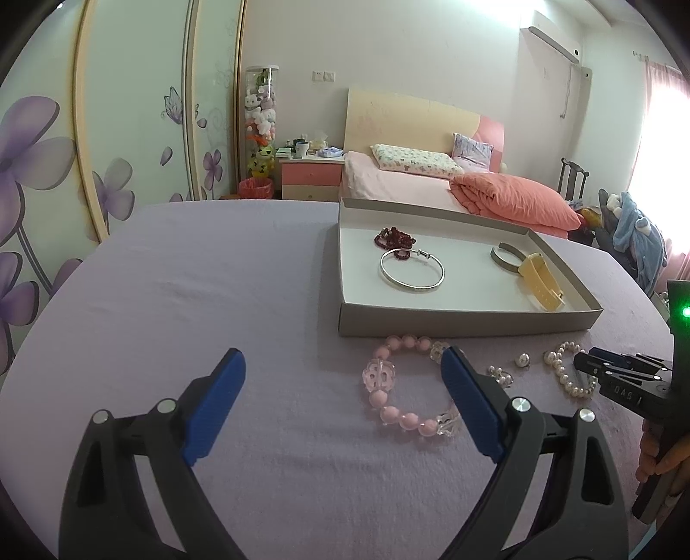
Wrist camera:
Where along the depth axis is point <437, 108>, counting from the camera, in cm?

177.4

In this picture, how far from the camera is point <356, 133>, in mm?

1879

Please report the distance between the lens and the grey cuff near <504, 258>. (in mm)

334

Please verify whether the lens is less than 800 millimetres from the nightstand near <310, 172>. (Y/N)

N

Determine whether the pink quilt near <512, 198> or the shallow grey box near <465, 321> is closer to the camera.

shallow grey box

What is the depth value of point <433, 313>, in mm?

189

